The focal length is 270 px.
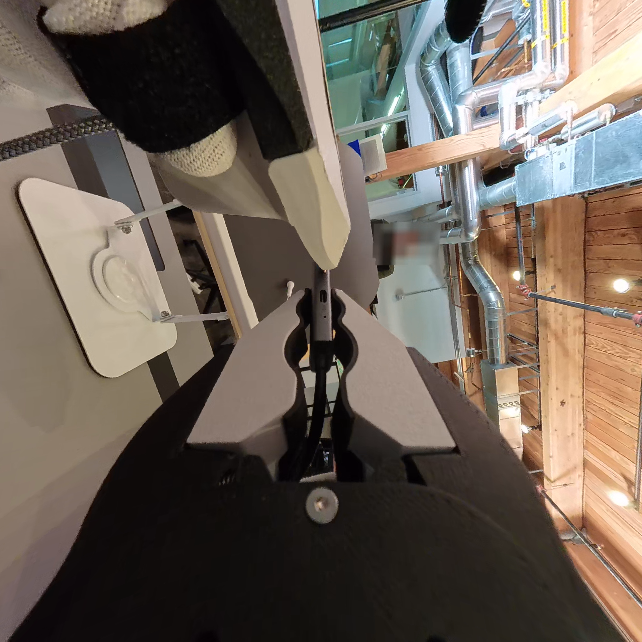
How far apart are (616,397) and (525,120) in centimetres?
268.7

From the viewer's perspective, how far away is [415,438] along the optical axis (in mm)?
65

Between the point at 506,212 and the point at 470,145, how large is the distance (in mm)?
1454

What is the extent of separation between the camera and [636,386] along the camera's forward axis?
2395 millimetres

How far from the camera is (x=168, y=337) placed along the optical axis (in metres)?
0.43

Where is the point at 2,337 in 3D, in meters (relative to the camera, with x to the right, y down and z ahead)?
(-0.269, 0.014, 0.228)

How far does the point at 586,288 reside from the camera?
267.6cm

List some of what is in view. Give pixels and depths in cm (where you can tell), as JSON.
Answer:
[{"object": "clear holder", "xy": [97, 278]}, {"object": "hub", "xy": [323, 312], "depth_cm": 11.3}]

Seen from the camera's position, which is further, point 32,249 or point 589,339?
point 589,339

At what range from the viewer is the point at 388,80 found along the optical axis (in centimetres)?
424.0

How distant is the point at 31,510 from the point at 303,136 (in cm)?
34.7

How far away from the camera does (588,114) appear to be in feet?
5.67

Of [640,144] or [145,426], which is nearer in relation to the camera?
[145,426]

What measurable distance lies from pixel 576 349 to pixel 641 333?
0.60m

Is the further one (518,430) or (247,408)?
(518,430)

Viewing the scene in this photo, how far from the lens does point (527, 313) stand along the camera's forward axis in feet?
11.85

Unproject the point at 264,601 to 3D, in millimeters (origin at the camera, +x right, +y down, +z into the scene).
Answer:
(-8, 41, 39)

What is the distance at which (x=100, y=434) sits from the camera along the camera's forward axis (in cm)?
29.3
